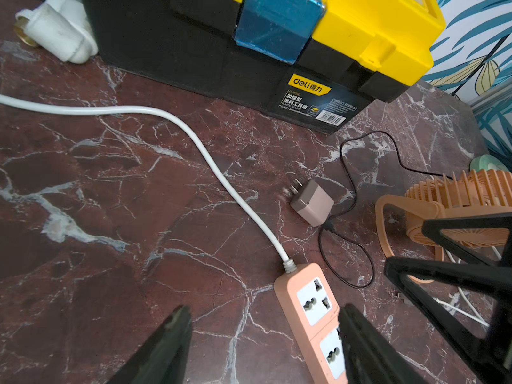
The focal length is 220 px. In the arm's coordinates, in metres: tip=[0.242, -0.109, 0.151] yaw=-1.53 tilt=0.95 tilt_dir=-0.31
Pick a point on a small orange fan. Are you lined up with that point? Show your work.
Small orange fan: at (463, 198)
Spot straight below the gripper: (202, 299)
Error right in the image ≈ 0.273 m
Error up in the image ≈ 0.100 m
Image right, in the arm's axes = (cos(yaw), sin(yaw)) = (cos(-1.53), sin(-1.53)) = (0.041, -0.999)
Image up, in the arm's axes = (-sin(yaw), cos(yaw)) = (0.999, 0.041)
Move = error right × image right + error up × image up = 0.273 × (0.041, -0.999) + 0.100 × (0.999, 0.041) = (0.111, -0.269) m
Target = tip + move = (0.242, -0.109) + (0.111, -0.269) = (0.353, -0.378) m
Distance to move = √(0.111² + (-0.269)²) = 0.291 m
Lined up (within 0.02 m)? 0.291 ≥ 0.02, so no
